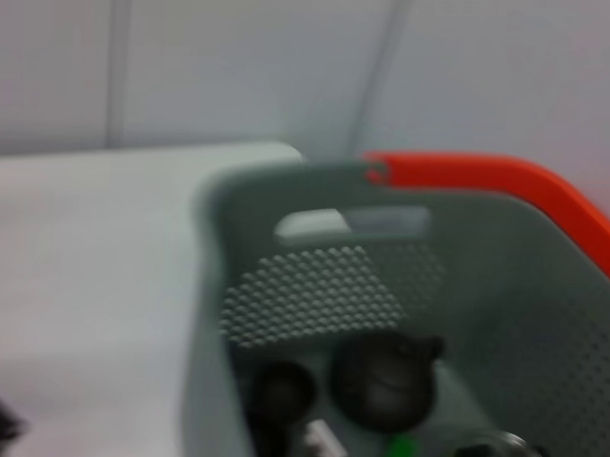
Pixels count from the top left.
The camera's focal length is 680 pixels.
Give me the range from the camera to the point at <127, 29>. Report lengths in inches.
24.4 in.
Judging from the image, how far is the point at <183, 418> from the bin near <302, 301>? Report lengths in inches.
4.6 in.
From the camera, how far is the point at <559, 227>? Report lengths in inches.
18.2 in.
